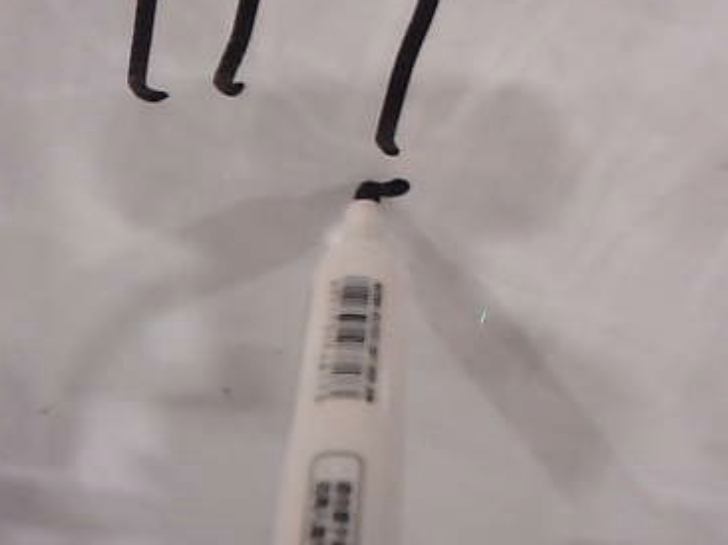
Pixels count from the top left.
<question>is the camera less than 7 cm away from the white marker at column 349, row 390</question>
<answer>nope</answer>
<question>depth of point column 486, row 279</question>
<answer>Roughly 16.7 cm.</answer>
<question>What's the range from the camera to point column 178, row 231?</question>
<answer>About 17.4 cm from the camera.</answer>
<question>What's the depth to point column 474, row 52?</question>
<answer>About 14.5 cm from the camera.</answer>
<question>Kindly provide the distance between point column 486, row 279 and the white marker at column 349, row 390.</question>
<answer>Approximately 5.4 cm.</answer>
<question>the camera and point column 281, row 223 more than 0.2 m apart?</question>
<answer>nope</answer>
